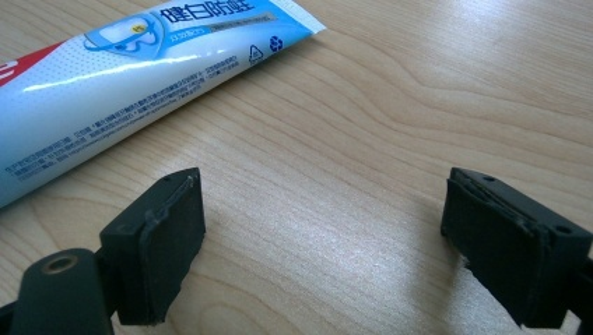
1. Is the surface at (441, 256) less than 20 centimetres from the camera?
Yes.
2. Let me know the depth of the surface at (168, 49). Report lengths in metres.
Approx. 0.112 metres.
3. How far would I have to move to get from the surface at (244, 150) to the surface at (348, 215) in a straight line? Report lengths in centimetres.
Approx. 4.7 centimetres.
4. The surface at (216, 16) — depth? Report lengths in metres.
Approx. 0.130 metres.
